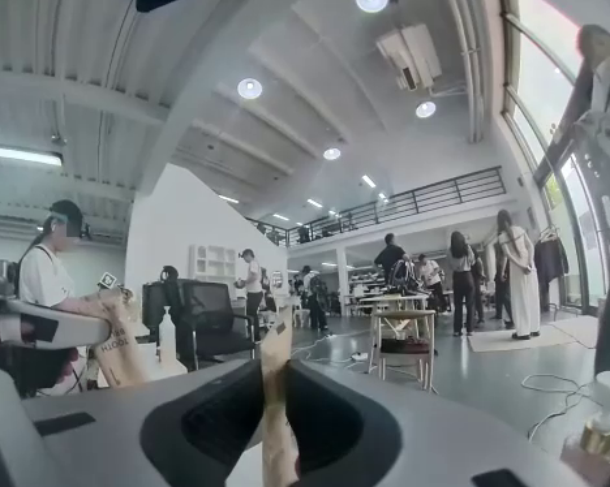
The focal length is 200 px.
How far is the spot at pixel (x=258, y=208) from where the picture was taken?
roughly 910.9 cm
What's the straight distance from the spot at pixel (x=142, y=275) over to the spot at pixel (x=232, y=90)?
roughly 511.2 cm
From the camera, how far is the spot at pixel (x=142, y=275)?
roughly 228.6 cm
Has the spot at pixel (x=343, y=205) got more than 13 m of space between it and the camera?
no
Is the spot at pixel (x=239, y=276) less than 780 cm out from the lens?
yes
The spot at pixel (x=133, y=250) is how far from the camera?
roughly 224.6 cm
